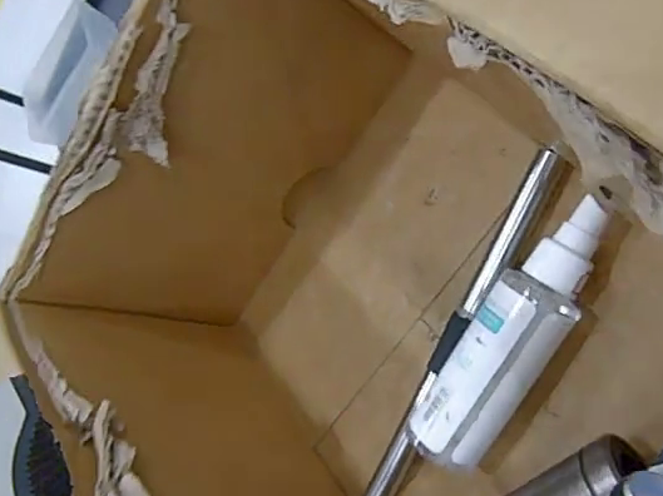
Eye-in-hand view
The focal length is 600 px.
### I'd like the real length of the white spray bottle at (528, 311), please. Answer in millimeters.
140 millimeters

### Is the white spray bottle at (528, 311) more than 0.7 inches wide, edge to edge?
yes

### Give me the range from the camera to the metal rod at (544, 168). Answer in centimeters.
29.0 centimeters

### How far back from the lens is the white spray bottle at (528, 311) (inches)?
10.3 inches

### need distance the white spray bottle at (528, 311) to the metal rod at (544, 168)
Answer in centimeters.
7.7 centimeters

